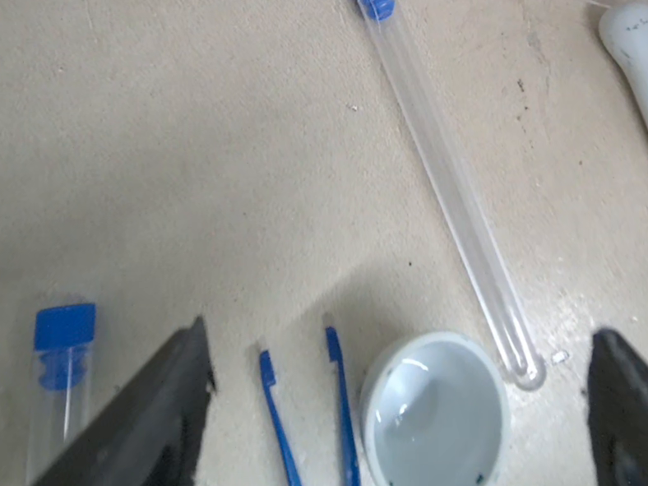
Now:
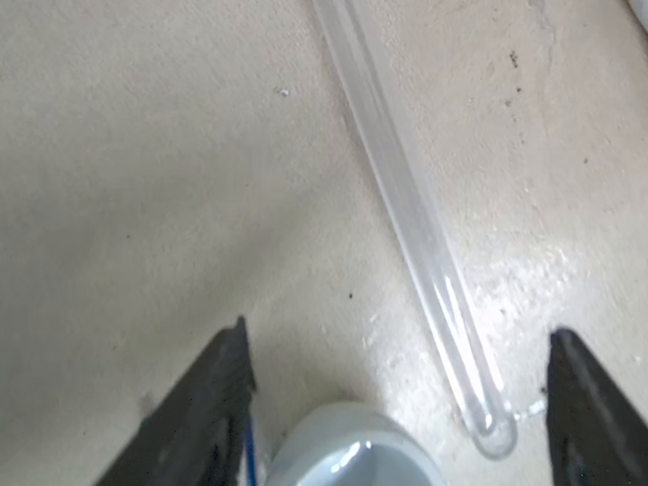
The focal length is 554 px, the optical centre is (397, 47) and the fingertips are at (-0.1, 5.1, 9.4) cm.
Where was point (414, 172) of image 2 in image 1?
[454, 168]
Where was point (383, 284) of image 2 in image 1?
[434, 255]
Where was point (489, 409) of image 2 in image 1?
[522, 353]
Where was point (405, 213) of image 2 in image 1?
[449, 199]
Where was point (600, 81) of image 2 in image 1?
[586, 102]
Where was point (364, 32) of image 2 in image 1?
[412, 63]
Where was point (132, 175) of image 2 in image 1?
[246, 168]
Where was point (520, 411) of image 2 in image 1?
[547, 358]
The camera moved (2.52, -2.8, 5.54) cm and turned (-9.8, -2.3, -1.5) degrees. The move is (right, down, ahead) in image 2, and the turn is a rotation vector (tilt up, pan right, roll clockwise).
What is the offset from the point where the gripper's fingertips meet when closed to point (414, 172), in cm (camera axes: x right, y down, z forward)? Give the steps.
Match in image 1: (454, 168)
Lens distortion: small
Corrected for the turn = (454, 168) rotated by (9.8, 2.3, 1.5) degrees = (473, 73)
Disparity in y = 73 - 172 = -99 px
Pixels from centre = 73 - 47 = 26 px
Depth = (focal length * move down - pixels from centre * move ahead) / disparity = (554 * (-2.8) - 26 * 5.54) / (-99) = (-1551.2 - 144.04) / (-99) = -1695.24 / (-99) = 17.1 cm
Right of the camera ≈ 0.5 cm
Down from the camera ≈ 3.6 cm
Offset = (right, down, depth) - fingertips = (0.5, 3.6, 17.1) - (-0.1, 5.1, 9.4) = (0.6, -1.5, 7.7) cm
Between the fingers? no
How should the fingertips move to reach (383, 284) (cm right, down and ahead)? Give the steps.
Match in image 1: (434, 255)
Lens distortion: small
Corrected for the turn = (434, 255) rotated by (9.8, 2.3, 1.5) degrees = (450, 154)
Disparity in y = 154 - 284 = -130 px
Pixels from centre = 154 - 47 = 107 px
Depth = (focal length * move down - pixels from centre * move ahead) / disparity = (554 * (-2.8) - 107 * 5.54) / (-130) = (-1551.2 - 592.78) / (-130) = -2143.98 / (-130) = 16.5 cm
Right of the camera ≈ -0.4 cm
Down from the camera ≈ 6.6 cm
Offset = (right, down, depth) - fingertips = (-0.4, 6.6, 16.5) - (-0.1, 5.1, 9.4) = (-0.3, 1.5, 7.1) cm
Between the fingers? no
